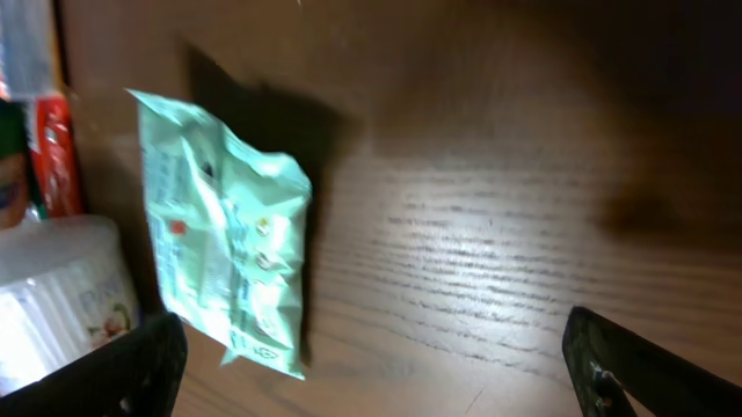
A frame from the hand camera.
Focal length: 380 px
Distance from the claw tips to the tub at pixel (52, 302) is estimated at 178 millimeters.
